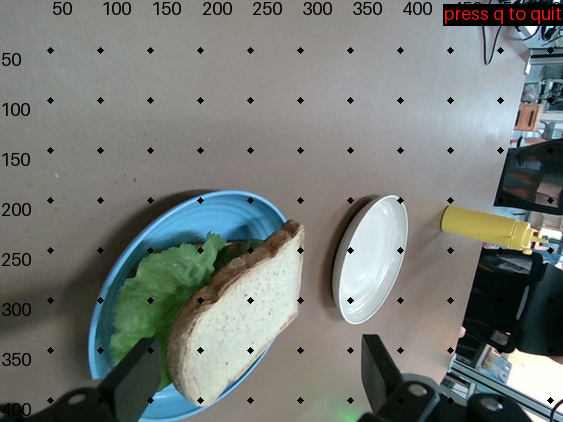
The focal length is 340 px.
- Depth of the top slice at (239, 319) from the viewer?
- 24.4 centimetres
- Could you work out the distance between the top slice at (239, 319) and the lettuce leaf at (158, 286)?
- 6.1 centimetres
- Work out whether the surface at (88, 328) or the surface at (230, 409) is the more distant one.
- the surface at (230, 409)
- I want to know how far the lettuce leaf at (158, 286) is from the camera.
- 23.2 centimetres
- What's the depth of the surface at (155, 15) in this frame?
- 22.0 centimetres
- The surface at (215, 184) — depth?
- 28.9 centimetres
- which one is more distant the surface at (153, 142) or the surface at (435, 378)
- the surface at (435, 378)
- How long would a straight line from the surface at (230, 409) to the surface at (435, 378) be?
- 114.2 centimetres
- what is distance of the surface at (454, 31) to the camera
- 58.6 centimetres
